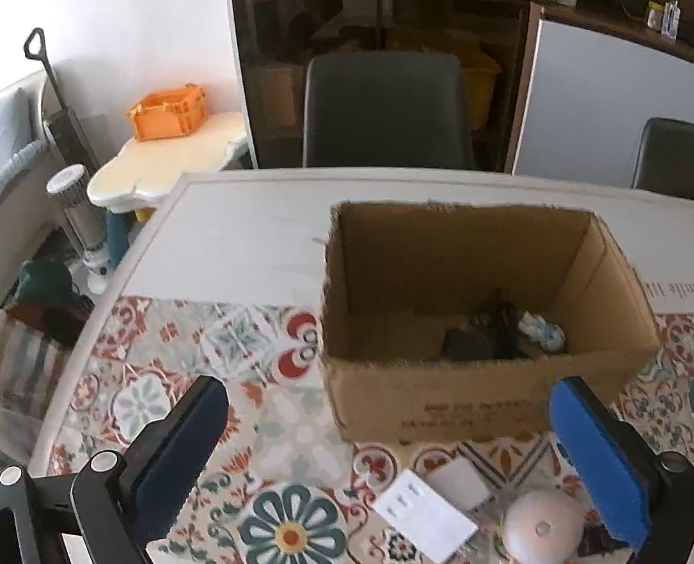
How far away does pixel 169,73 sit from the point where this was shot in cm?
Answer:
Its depth is about 140.1 centimetres.
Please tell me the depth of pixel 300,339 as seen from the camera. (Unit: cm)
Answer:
About 42.1 centimetres.
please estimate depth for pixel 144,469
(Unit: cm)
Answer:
I'd estimate 6.9 centimetres.
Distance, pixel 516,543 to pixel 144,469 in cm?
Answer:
It's about 28.7 centimetres.
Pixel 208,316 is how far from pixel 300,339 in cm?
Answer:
I get 12.1 centimetres.
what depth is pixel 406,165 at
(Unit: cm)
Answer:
90.7 centimetres or so.
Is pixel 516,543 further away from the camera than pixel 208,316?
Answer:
nope
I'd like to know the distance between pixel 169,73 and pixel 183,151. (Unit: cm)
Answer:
About 46.8 centimetres apart.
